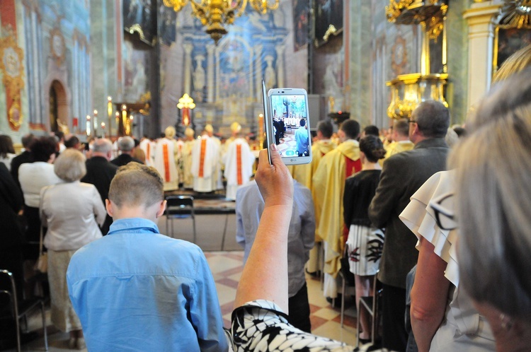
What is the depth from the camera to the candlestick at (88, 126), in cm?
722.5
